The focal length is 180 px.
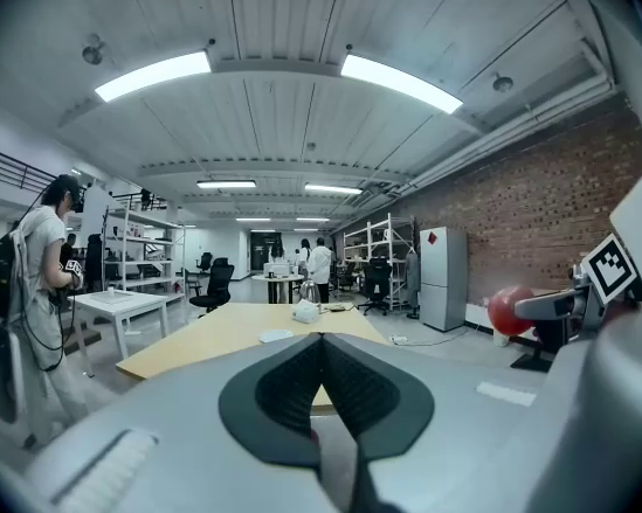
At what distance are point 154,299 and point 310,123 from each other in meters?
2.577

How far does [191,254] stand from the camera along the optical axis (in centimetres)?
449.4

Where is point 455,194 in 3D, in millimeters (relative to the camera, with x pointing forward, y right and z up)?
(2431, 2246, 1011)

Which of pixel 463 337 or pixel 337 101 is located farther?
pixel 463 337

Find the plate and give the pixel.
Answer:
(276, 335)

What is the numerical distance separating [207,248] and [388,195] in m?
5.080

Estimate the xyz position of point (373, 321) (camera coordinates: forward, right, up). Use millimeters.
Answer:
(2750, 864, -1079)

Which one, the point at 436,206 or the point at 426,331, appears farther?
the point at 436,206

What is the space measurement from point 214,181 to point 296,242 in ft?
9.981

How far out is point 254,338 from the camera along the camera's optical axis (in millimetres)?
724

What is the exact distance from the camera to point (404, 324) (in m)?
2.574

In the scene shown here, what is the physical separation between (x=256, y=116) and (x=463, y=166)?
3.067m

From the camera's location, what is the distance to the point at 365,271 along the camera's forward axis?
3.175 meters

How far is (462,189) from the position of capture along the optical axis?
7.537ft

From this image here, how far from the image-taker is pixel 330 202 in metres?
4.712

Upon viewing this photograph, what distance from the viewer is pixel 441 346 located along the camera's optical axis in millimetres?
1769

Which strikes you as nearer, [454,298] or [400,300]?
[454,298]

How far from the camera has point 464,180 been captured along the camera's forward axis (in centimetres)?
223.0
